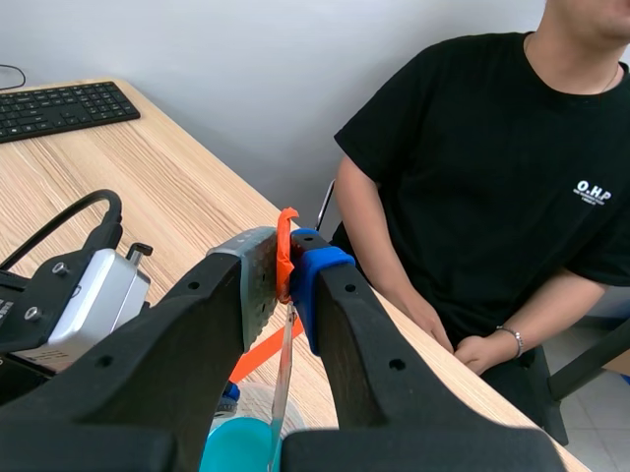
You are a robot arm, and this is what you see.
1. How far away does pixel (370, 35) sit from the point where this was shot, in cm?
Close to 74.8cm.
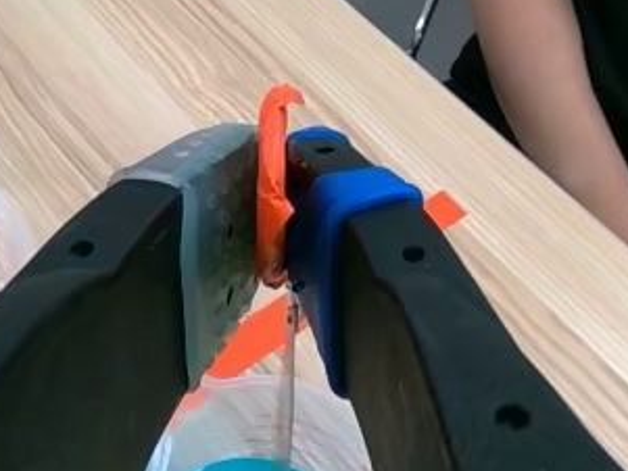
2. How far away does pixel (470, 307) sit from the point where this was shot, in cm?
Close to 8.0cm.
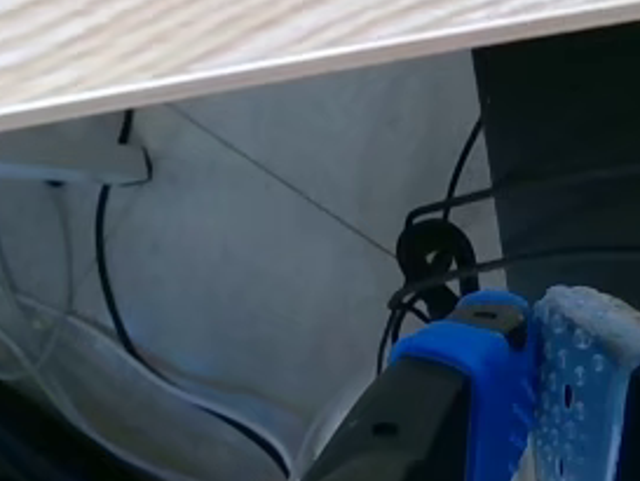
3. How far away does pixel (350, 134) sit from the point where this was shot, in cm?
Close to 91.4cm.
